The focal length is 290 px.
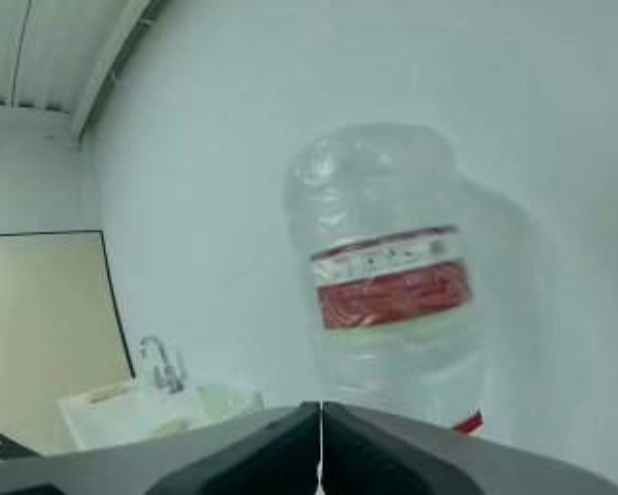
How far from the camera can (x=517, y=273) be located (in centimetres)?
41.6

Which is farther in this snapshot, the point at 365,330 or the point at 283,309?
the point at 283,309

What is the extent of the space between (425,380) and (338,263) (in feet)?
0.557

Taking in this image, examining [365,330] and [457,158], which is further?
[457,158]

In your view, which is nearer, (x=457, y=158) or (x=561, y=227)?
(x=561, y=227)

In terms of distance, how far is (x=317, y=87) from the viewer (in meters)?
0.669

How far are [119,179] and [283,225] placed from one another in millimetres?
1363

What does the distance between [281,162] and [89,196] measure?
2032mm

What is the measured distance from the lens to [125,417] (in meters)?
0.865

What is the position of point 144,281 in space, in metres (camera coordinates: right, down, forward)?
(-0.815, 0.162, 1.328)

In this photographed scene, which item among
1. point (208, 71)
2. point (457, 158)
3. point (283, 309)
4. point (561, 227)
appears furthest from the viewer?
point (208, 71)

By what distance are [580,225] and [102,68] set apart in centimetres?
238.9

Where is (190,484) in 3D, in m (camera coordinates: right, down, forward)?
(-0.029, 0.056, 0.054)

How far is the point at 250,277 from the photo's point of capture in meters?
0.833

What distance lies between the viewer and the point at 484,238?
448mm

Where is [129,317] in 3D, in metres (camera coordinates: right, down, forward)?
(-1.051, 0.402, 1.518)

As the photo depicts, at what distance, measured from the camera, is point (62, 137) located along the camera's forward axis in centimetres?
195.9

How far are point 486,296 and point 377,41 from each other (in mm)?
581

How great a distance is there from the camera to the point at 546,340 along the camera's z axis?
38.2 cm

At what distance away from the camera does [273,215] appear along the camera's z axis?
770 mm

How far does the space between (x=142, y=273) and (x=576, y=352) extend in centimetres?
160.9

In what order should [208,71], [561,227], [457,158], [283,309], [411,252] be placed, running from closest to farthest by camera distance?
[411,252] < [561,227] < [457,158] < [283,309] < [208,71]

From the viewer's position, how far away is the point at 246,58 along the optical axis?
0.835 m
